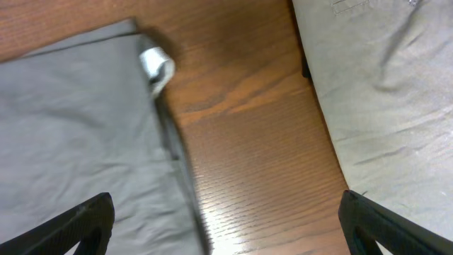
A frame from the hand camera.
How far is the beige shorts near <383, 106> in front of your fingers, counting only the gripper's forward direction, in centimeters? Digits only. 14.7
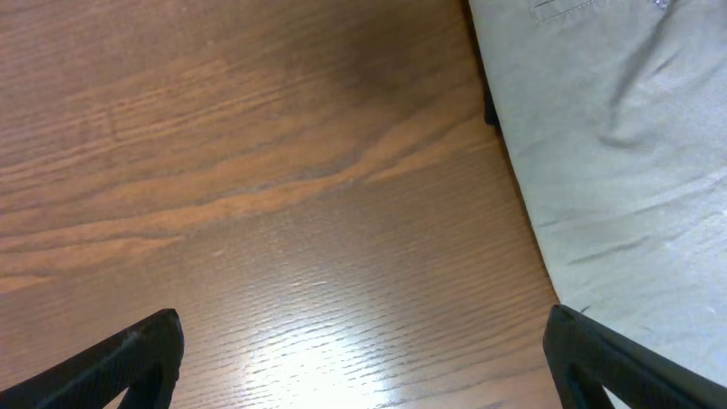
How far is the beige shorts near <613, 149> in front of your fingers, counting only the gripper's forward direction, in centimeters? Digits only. 15.1
